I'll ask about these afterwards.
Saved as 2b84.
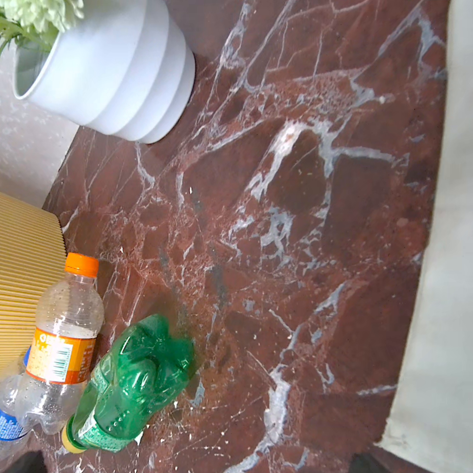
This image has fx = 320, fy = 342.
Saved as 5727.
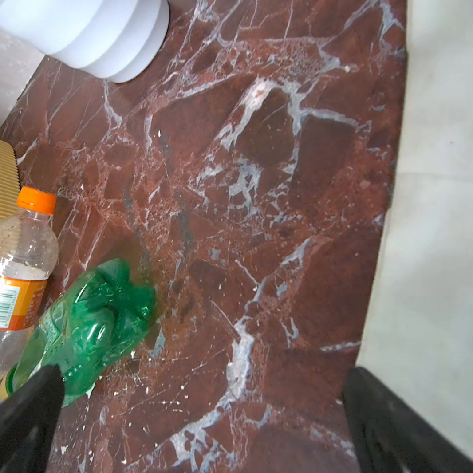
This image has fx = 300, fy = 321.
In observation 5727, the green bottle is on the left.
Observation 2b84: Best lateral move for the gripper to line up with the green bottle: left.
